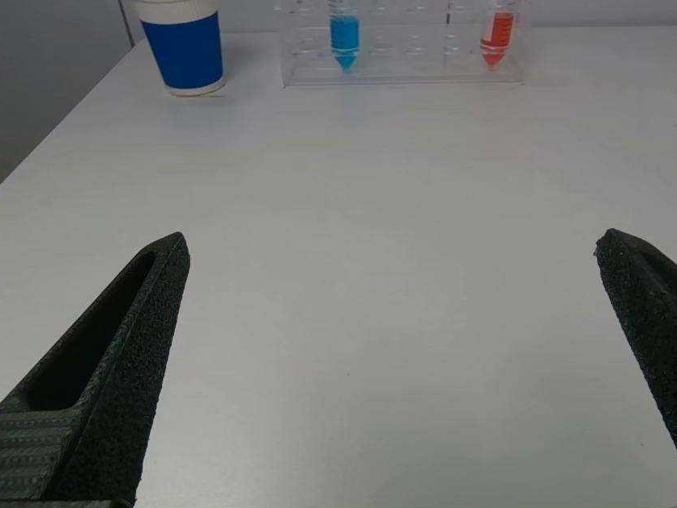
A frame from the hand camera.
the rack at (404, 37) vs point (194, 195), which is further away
rack at (404, 37)
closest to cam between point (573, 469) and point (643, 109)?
point (573, 469)
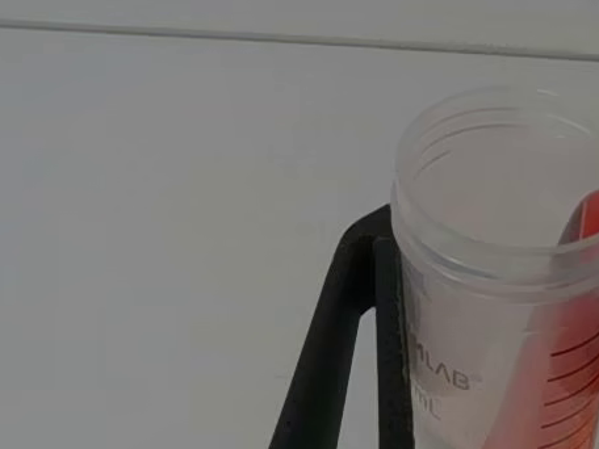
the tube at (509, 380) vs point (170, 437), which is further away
point (170, 437)
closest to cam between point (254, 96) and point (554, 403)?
point (554, 403)
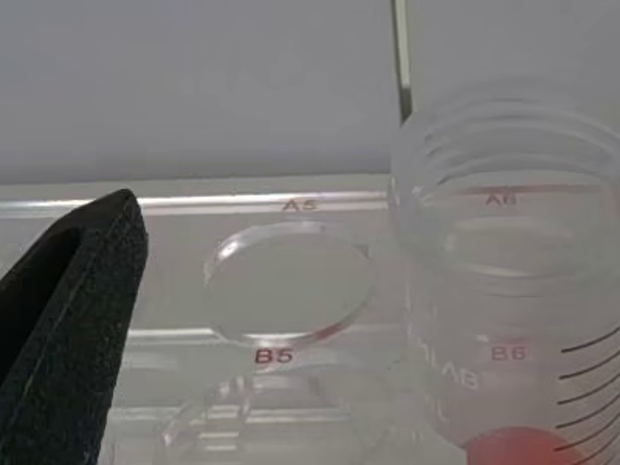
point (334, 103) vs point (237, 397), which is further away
point (334, 103)
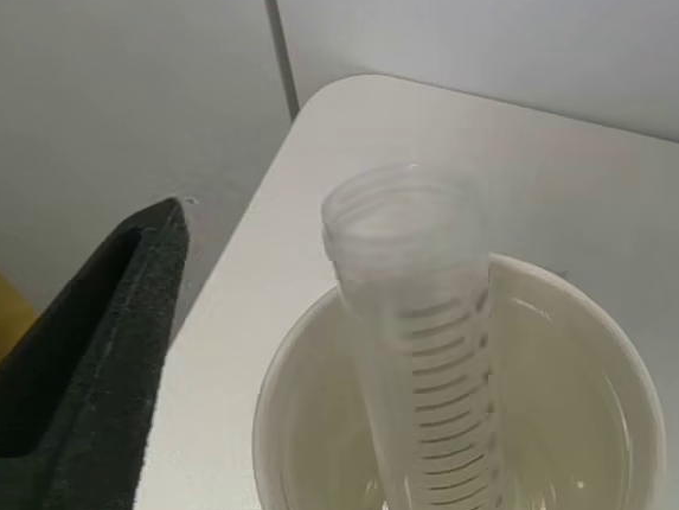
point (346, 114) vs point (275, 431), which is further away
point (346, 114)
